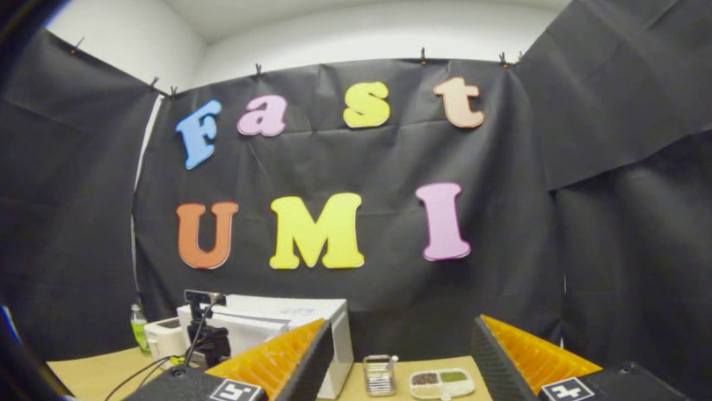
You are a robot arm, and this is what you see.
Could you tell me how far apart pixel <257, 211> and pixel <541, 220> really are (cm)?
107.2 centimeters

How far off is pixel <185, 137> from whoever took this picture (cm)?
113.6 centimeters

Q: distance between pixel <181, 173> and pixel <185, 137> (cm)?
20.5 centimeters

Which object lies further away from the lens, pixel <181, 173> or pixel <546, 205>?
pixel <181, 173>

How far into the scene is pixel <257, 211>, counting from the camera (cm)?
104.0 centimeters

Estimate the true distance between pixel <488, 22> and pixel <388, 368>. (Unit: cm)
233.4 centimeters

